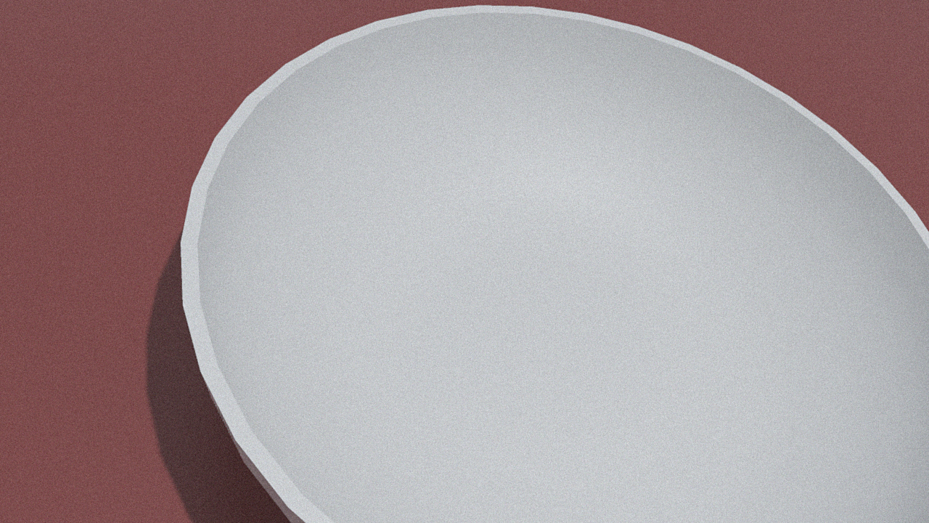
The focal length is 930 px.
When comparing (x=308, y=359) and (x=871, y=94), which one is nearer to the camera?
(x=308, y=359)

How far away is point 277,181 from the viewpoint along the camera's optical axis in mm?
213

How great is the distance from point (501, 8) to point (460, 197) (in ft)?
0.164

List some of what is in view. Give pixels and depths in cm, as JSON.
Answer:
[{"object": "bowl", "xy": [555, 285], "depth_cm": 23.8}]

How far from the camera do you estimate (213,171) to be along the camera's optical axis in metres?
0.186

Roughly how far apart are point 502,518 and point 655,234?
9.4 cm

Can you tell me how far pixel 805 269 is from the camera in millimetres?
235

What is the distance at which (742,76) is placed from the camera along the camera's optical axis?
240 millimetres

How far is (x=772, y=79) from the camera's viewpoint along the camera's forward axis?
321 mm

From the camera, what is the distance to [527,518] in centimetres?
19.6

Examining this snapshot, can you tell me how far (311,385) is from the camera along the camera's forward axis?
0.198 meters

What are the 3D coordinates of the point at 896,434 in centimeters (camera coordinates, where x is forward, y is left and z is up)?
(19.9, -9.3, -3.7)

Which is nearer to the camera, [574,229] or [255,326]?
[255,326]

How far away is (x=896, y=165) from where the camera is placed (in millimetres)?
303

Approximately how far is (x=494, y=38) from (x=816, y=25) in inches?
6.52

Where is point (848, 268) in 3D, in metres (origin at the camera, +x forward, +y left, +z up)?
(0.229, -0.095, -0.002)

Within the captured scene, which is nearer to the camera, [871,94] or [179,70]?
[179,70]

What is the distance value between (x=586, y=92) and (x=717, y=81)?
35mm
